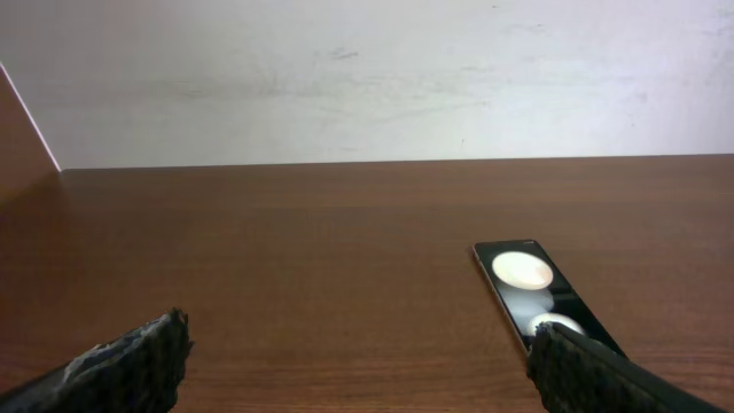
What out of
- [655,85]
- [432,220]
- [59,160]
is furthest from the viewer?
[59,160]

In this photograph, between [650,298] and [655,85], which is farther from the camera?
[655,85]

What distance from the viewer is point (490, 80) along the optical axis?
56.2cm

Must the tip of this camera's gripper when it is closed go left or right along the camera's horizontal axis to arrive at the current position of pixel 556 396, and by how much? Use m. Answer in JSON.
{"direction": "right", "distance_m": 0.047}

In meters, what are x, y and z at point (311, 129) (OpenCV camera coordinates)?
(-0.092, -0.128, 0.607)

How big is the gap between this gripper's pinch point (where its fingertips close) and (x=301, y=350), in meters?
0.229

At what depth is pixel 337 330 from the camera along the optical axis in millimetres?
318

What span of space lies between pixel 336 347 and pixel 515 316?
0.154m

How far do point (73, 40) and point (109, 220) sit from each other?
0.938ft

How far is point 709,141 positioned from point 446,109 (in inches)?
16.88

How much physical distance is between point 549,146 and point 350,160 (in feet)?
1.080

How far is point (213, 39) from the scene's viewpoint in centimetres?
54.3

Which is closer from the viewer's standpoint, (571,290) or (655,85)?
(571,290)

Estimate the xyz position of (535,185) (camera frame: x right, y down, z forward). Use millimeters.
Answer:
(240, -32, 532)

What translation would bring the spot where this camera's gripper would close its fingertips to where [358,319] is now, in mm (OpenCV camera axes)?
(-7, 65, 232)

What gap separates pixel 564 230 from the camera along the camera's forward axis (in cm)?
43.2

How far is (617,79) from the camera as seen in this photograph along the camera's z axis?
21.78 inches

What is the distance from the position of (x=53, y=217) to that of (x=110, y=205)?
7.0 cm

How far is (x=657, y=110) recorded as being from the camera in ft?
1.880

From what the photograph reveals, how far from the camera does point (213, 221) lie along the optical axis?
18.95 inches

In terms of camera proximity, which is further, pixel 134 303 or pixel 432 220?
pixel 432 220

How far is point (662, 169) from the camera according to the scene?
1.854 feet

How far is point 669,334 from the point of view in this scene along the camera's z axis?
11.78 inches

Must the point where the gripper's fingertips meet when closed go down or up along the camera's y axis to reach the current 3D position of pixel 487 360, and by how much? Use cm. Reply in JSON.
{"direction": "down", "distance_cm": 8.4}

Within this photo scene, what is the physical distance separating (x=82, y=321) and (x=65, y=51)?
44.5cm

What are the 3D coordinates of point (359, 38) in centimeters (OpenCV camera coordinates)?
(-1.2, -24.5, 53.9)

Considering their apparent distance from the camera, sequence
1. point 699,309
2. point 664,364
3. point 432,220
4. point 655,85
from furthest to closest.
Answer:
point 655,85
point 432,220
point 699,309
point 664,364
